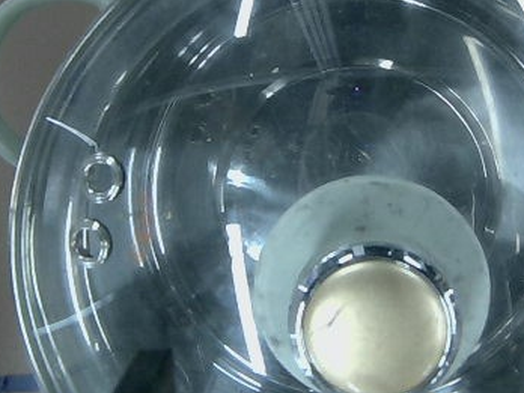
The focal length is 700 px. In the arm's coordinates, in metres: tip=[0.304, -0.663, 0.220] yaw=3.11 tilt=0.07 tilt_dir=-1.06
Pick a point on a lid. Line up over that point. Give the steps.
Lid: pixel (288, 136)
Where the gripper would land: (380, 334)
Error right in the image: about -0.031 m
Error up in the image: about 0.043 m
Image right, in the arm's axes = (cos(yaw), sin(yaw)) = (cos(3.11), sin(3.11)) = (-1.000, 0.032)
Image up, in the arm's axes = (-sin(yaw), cos(yaw)) = (-0.032, -1.000)
Move = error right * image right + error up * image up = -0.031 * (-1.000, 0.032) + 0.043 * (-0.032, -1.000) = (0.030, -0.044) m
Target = tip + move = (0.304, -0.663) + (0.030, -0.044) = (0.334, -0.707) m
Distance to move = sqrt(0.030^2 + (-0.044)^2) = 0.053 m
Lined up before the move (within 0.02 m)? 0.053 >= 0.02, so no
